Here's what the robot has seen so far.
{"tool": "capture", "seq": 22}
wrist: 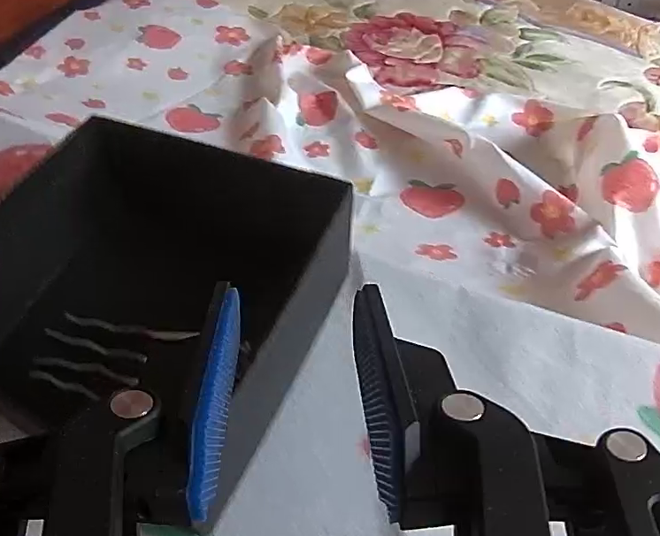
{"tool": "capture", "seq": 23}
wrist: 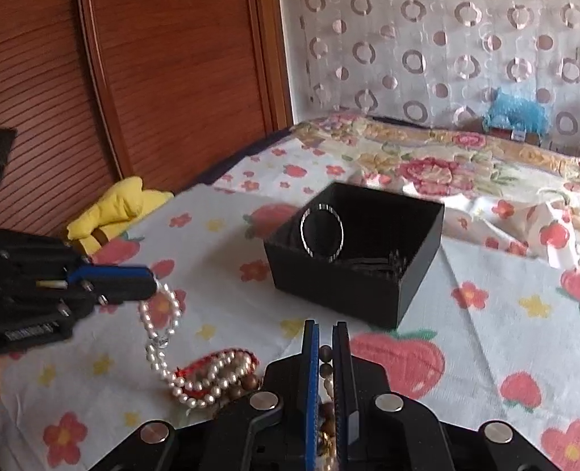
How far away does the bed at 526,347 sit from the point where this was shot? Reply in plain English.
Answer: Around 22.6 centimeters.
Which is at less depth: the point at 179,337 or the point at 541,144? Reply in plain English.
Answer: Looks like the point at 179,337.
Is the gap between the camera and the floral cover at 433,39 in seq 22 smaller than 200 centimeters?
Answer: yes
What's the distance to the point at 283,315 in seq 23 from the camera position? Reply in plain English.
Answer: It's about 30.7 centimeters away.
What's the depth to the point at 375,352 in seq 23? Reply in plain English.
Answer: Roughly 25.8 centimeters.
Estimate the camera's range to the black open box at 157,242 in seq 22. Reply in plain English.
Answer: Approximately 24.1 centimeters.
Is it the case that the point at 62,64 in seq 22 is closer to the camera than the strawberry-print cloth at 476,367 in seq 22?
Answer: no
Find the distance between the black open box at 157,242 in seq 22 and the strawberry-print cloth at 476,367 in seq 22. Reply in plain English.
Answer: They're about 14.9 centimeters apart.
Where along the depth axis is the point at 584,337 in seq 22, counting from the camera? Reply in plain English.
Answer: It's 21.8 centimeters away.
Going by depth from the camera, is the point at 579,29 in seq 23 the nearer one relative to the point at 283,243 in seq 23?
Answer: no
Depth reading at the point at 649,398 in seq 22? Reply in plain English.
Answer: The depth is 19.7 centimeters.
